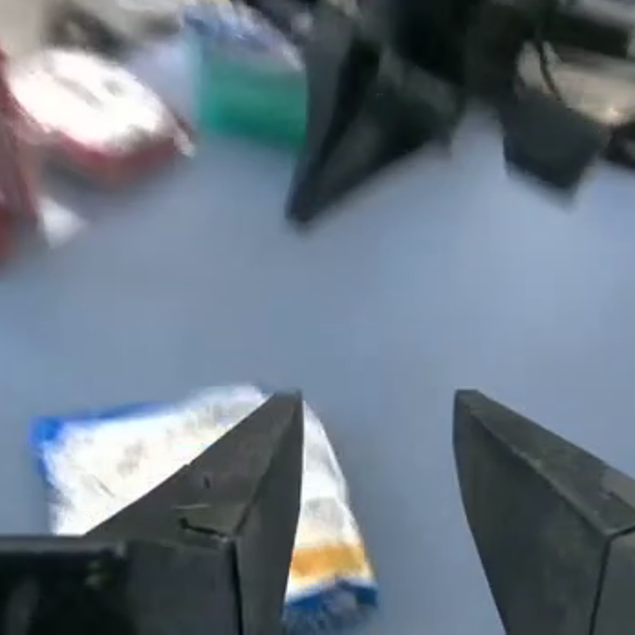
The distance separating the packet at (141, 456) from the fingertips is 17.1 cm.
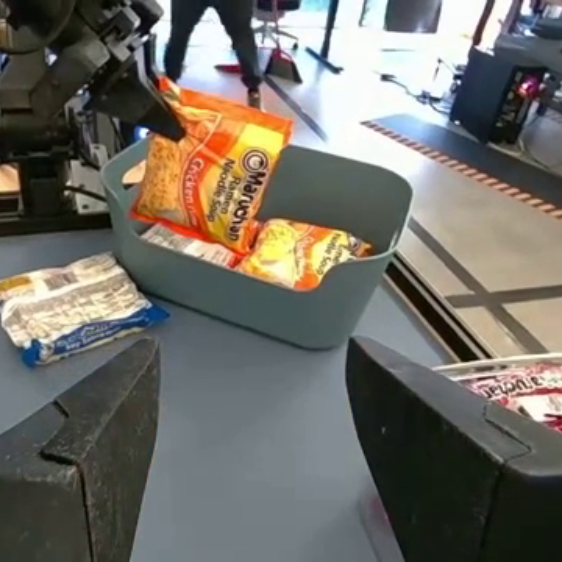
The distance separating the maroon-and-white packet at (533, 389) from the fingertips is 25.7 cm.
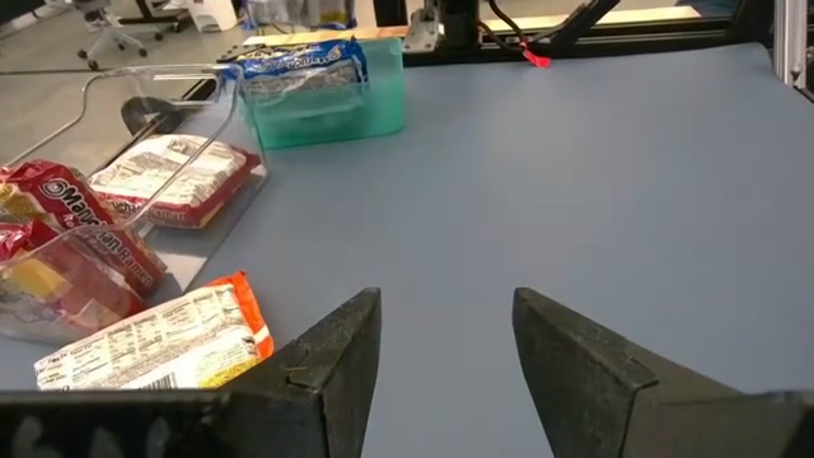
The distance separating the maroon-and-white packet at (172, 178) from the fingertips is 26.4 cm.
